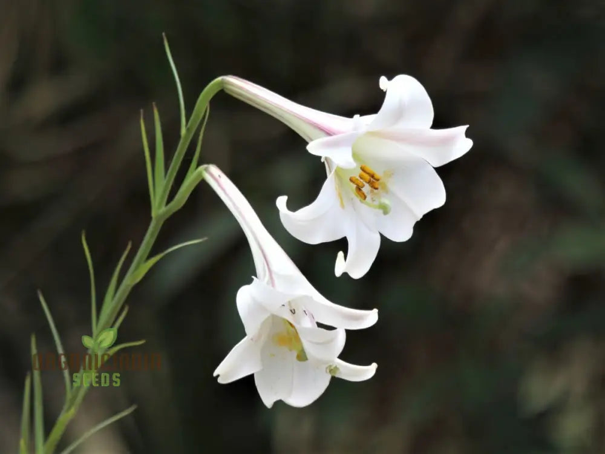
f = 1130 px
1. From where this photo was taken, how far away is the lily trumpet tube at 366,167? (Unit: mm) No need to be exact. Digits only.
633
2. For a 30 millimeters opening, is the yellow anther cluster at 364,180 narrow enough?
Yes.
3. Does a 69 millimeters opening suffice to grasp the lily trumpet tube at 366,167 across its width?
No.
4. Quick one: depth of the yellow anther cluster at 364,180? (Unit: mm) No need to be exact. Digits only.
629
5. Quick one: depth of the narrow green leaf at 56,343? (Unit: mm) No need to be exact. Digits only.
622
